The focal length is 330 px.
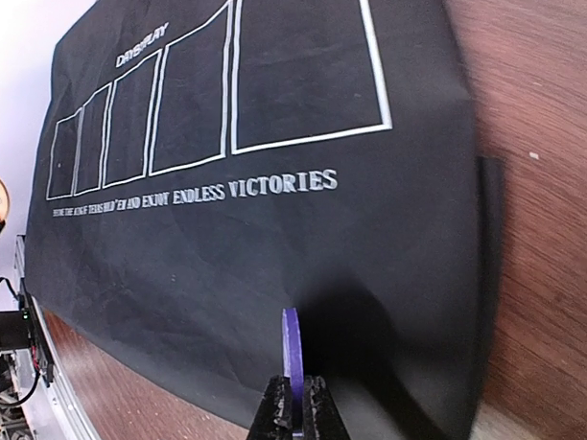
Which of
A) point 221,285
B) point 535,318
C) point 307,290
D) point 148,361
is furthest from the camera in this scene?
point 148,361

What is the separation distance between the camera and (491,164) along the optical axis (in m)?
0.091

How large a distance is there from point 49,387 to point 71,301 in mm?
269

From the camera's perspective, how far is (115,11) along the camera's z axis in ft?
0.850

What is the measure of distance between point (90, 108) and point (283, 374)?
0.970 ft

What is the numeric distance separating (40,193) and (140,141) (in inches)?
10.36

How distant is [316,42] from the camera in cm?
12.2

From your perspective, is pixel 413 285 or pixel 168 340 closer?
pixel 413 285

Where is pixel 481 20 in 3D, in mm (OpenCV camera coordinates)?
(72, -76, 94)

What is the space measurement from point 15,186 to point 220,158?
1.829ft

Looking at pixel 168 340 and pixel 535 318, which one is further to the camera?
pixel 168 340

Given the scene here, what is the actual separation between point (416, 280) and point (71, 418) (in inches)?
18.23

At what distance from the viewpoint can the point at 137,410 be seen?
20.3cm

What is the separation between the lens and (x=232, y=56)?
15.2 centimetres

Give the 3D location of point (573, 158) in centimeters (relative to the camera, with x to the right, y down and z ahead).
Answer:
(9.2, -2.0, 7.8)

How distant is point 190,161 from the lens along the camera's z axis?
166 mm

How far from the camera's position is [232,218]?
14.4cm

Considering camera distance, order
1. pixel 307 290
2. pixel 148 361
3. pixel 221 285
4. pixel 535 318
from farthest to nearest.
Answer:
1. pixel 148 361
2. pixel 221 285
3. pixel 307 290
4. pixel 535 318

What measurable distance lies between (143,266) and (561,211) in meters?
0.210

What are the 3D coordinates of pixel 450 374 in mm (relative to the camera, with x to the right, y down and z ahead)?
(53, 52, 92)

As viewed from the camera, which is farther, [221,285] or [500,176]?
[221,285]

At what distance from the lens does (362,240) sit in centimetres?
10.8

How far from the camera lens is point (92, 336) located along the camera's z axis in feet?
0.702
